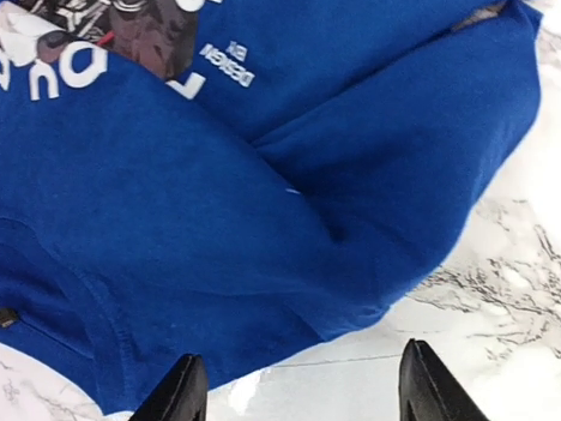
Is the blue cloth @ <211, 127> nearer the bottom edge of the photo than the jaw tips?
no

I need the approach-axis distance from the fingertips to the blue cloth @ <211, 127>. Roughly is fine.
about 0.09 meters

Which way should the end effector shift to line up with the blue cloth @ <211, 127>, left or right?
left

